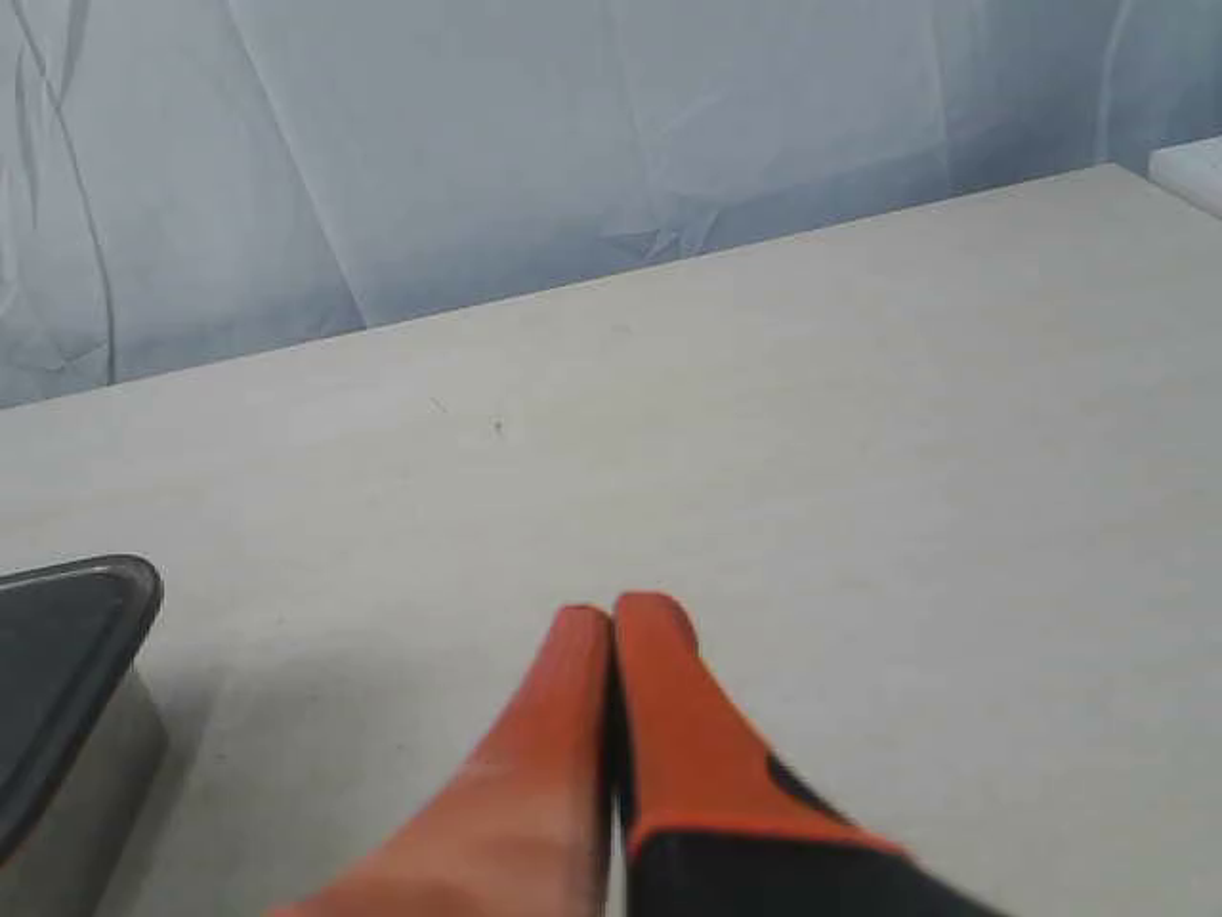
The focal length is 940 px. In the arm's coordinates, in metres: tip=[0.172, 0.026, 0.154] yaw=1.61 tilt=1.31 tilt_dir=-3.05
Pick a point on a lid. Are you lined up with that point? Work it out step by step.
Lid: pixel (67, 640)
Going straight down, the gripper lands: below the picture
Offset right in the picture ~ -0.207 m
Offset up in the picture ~ 0.139 m
Picture right, in the arm's axes = (cos(yaw), sin(yaw)) = (cos(1.61), sin(1.61)) = (-0.039, 0.999)
Picture up, in the arm's axes = (-sin(yaw), cos(yaw)) = (-0.999, -0.039)
Move = offset right * picture right + offset up * picture up = -0.207 * (-0.039, 0.999) + 0.139 * (-0.999, -0.039) = (-0.131, -0.212) m
New position = tip + move = (0.172, 0.026) + (-0.131, -0.212) = (0.041, -0.186) m
Length of the move = sqrt((-0.131)**2 + (-0.212)**2) = 0.249 m
Lined up (within 0.02 m)? 0.249 >= 0.02, so no
